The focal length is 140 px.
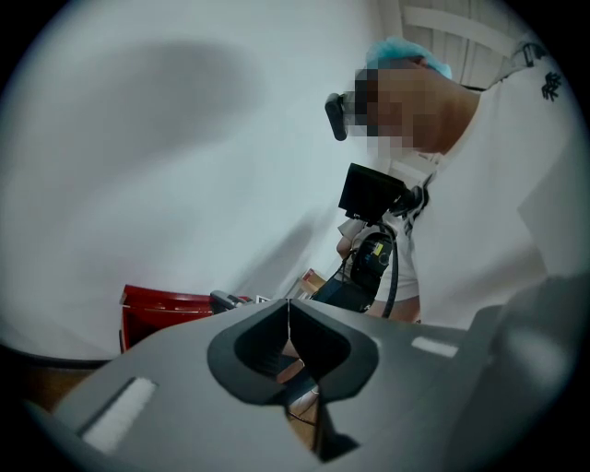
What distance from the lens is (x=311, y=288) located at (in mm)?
818

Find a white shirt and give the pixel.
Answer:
[489,183]

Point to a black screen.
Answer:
(369, 194)

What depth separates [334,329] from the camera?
6.4cm

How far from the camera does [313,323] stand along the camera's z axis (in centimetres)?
7.7

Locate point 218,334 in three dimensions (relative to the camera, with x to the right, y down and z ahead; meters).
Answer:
(-0.038, 0.050, 0.056)

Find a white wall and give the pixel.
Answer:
[138,138]

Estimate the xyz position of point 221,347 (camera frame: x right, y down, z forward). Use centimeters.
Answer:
(-3.2, 5.0, 4.8)

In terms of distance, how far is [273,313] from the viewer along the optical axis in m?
0.09

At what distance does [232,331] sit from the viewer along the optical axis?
0.199ft

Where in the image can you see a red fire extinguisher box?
(166, 310)

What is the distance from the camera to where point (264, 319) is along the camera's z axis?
77 mm

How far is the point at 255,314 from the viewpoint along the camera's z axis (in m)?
0.08

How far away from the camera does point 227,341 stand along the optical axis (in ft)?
0.17
